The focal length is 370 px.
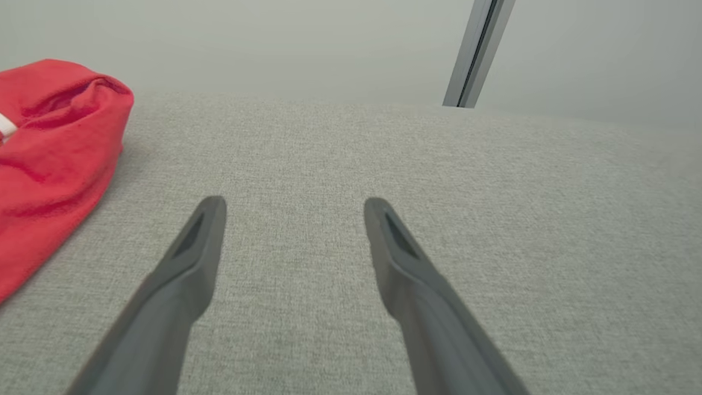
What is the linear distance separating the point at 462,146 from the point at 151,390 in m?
0.302

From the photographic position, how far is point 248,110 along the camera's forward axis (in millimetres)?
338

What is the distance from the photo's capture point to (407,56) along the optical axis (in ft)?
2.200

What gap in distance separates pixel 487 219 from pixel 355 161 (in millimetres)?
100

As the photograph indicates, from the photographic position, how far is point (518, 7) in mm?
633

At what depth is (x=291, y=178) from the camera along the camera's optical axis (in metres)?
0.258

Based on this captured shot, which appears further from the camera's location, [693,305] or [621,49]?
[621,49]

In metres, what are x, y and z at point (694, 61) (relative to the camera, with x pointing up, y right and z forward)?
(0.245, 0.616, 0.690)

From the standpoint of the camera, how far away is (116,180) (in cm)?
23.2

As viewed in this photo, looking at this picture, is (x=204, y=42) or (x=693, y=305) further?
(x=204, y=42)

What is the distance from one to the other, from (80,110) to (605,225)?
0.343m

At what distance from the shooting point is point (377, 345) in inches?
6.72

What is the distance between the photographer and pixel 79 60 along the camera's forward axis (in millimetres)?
651

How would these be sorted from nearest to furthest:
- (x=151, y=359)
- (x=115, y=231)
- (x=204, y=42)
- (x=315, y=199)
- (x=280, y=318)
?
1. (x=151, y=359)
2. (x=280, y=318)
3. (x=115, y=231)
4. (x=315, y=199)
5. (x=204, y=42)

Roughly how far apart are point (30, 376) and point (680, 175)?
1.517ft

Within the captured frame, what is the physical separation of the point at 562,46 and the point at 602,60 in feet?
0.269

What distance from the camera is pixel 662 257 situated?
0.791ft

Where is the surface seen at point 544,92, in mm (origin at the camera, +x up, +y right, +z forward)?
(200, 364, 726)

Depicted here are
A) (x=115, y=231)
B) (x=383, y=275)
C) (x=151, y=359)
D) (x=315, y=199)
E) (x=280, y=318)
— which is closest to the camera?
(x=151, y=359)

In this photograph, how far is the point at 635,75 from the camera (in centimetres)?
70.6

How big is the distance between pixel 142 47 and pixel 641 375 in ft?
2.596

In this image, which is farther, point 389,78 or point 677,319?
point 389,78

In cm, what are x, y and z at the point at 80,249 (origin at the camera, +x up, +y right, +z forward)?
(-2.9, -14.9, 18.6)
